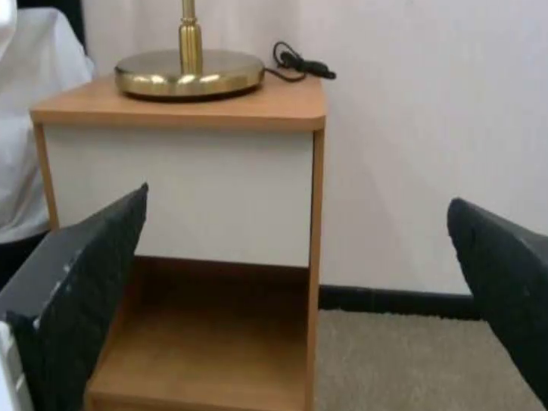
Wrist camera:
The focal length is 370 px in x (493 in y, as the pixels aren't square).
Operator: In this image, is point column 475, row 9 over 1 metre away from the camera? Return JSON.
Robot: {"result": false}
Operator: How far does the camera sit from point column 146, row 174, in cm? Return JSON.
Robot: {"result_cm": 49.9}
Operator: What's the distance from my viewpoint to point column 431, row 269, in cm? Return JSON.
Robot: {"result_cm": 88.4}
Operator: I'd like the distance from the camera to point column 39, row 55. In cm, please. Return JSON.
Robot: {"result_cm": 64.9}
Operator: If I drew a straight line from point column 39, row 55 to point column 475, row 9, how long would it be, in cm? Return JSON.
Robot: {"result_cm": 81.3}
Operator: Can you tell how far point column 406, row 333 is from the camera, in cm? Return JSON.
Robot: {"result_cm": 87.8}
